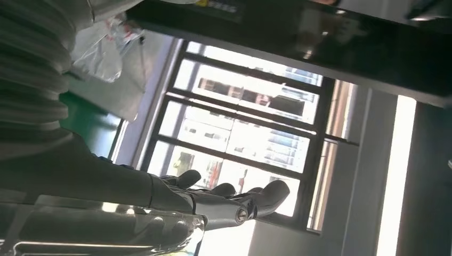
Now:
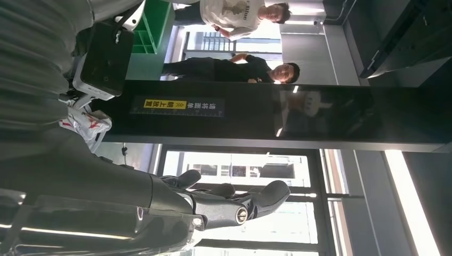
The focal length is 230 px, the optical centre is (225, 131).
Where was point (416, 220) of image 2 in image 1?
[396, 173]
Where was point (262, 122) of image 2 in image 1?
[277, 37]
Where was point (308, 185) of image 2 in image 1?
[312, 123]
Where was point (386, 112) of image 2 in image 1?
[403, 54]
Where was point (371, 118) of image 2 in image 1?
[386, 56]
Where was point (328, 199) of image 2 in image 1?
[325, 140]
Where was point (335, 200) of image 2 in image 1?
[331, 142]
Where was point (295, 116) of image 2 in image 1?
[311, 38]
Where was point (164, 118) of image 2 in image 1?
[184, 12]
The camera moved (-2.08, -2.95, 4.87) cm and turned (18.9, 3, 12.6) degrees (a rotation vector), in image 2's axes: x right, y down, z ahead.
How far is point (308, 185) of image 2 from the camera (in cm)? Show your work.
Same point in image 1: (312, 123)
Lens distortion: small
With the camera's turn undone = (312, 123) rotated by (-18.9, -3, -12.6) degrees = (305, 181)
Parallax in y = 181 - 185 = -4 px, too small to triangulate
Depth ≈ 266.1 cm
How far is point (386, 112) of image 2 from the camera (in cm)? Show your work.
Same point in image 1: (403, 54)
Lens distortion: small
With the camera's turn undone = (403, 54) rotated by (-18.9, -3, -12.6) degrees = (362, 102)
Parallax in x = 362 - 386 = -24 px
Pixels from centre = 362 - 225 = 137 px
Depth = (focal length * move right - pixels from centre * move ahead) / parallax = (230 * (-2.08) - 137 * 4.87) / (-24) = (-478.4 - 667.19) / (-24) = -1145.59 / (-24) = 47.7 cm
